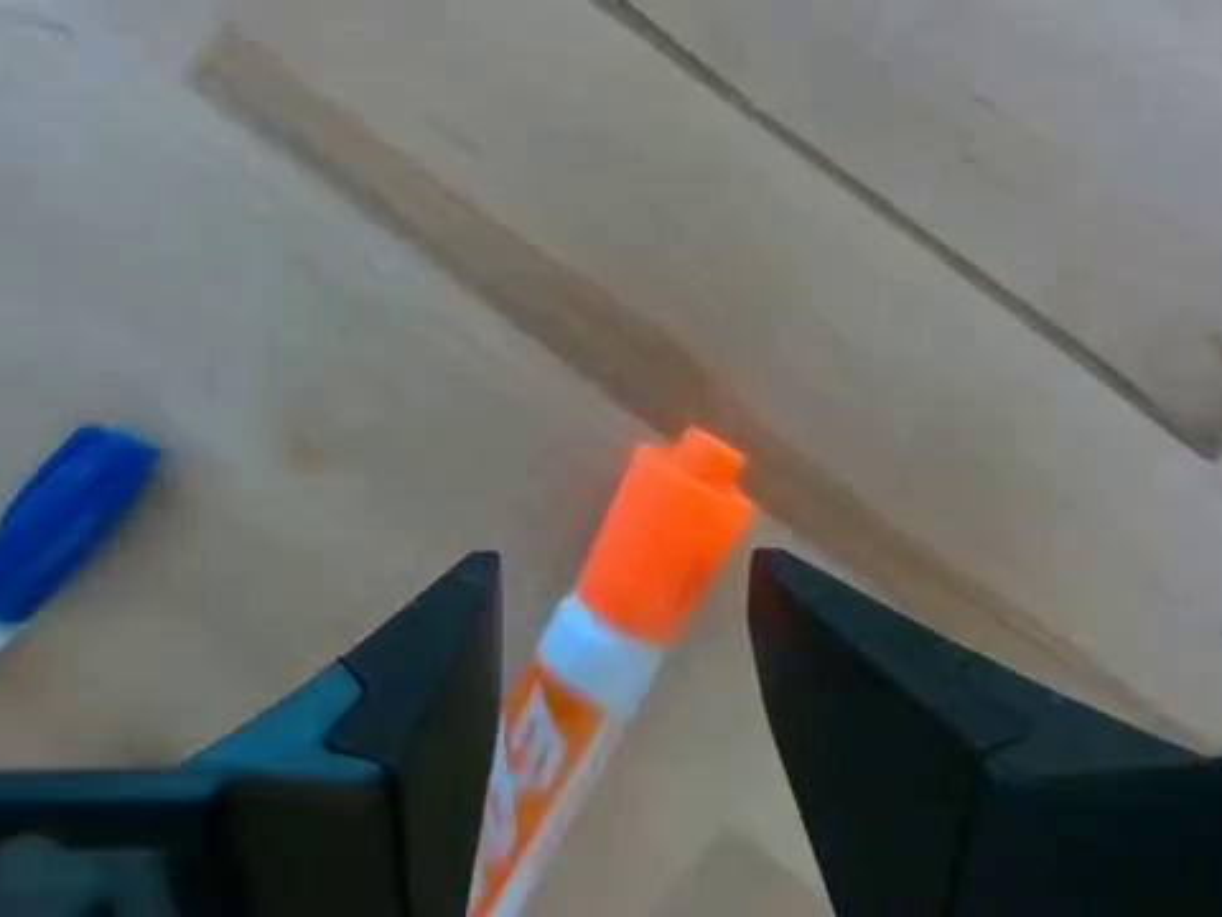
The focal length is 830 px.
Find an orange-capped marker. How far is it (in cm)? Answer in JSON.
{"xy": [630, 574], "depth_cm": 11.4}
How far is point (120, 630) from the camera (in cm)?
13.8
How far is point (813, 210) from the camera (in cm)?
11.9
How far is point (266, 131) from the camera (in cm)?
12.4
